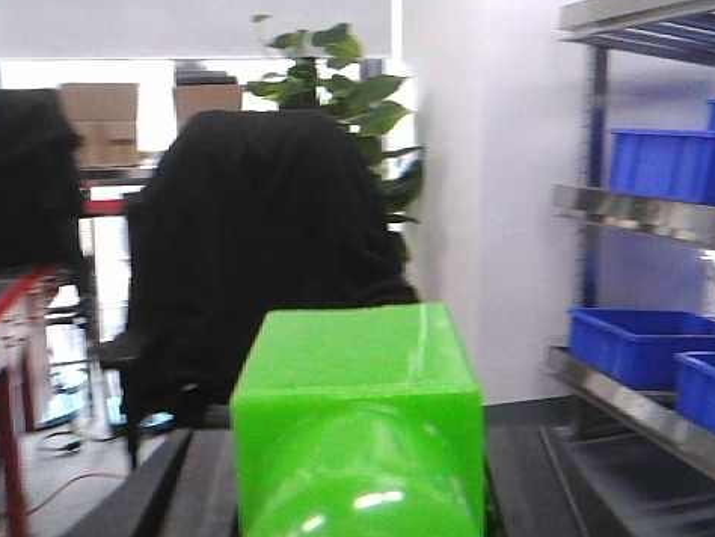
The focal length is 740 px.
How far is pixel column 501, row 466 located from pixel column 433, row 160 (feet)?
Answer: ~8.7 feet
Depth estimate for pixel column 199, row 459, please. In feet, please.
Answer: ~0.3 feet
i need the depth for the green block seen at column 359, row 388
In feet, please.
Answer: ~0.3 feet
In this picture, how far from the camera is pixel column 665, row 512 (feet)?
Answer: ~6.9 feet
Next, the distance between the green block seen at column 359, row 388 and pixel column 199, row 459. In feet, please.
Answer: ~0.1 feet
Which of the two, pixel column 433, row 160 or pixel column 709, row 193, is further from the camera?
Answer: pixel column 433, row 160
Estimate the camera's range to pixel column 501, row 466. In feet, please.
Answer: ~0.3 feet
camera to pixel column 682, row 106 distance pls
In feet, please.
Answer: ~8.0 feet
